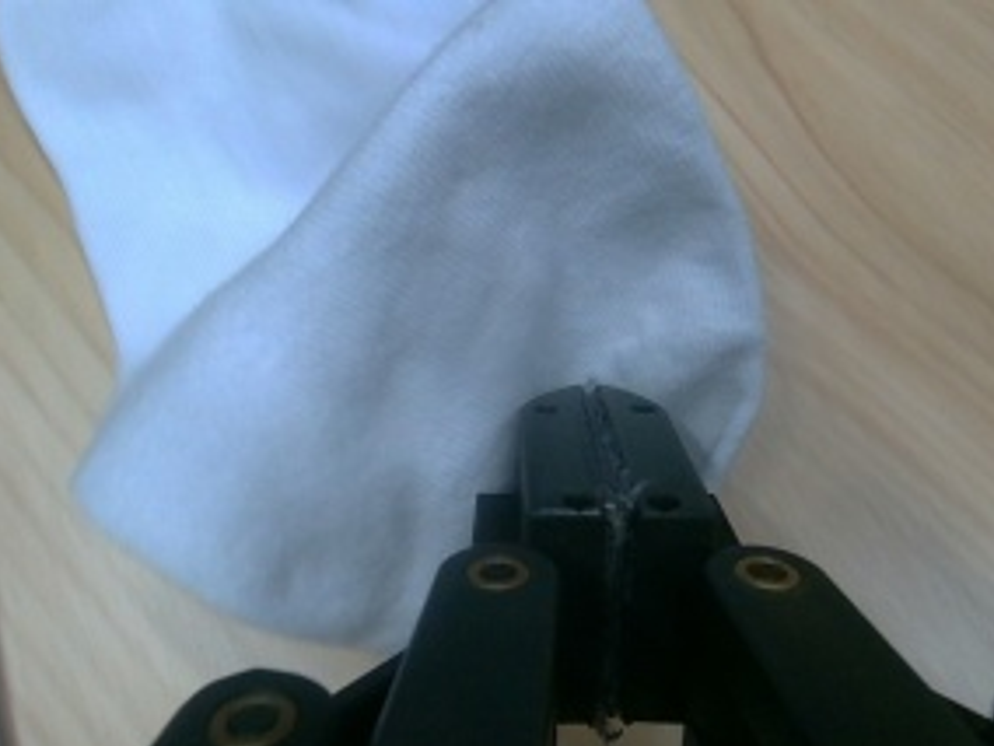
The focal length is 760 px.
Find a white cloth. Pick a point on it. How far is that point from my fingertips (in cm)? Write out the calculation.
Where the fingertips would meet: pixel (569, 464), depth ≈ 11.2 cm
White cloth: pixel (411, 211), depth ≈ 9.6 cm
Ahead = object depth − fingertip depth = 9.6 − 11.2 = -1.6 cm
Right of the fingertips ≈ -2.1 cm
Down from the fingertips ≈ -3.3 cm
Total distance = √(ahead² + right² + down²) = √((-1.6)² + (-2.1)² + (-3.3)²) = 4.2 cm
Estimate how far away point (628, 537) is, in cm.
7.8
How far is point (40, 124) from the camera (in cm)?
13.2
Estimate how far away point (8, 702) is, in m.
0.108
